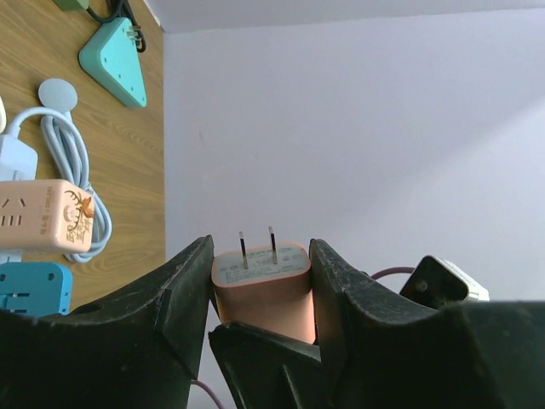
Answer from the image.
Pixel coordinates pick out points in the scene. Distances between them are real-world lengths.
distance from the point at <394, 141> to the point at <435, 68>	8 in
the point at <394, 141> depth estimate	30 in
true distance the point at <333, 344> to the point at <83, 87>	19 in
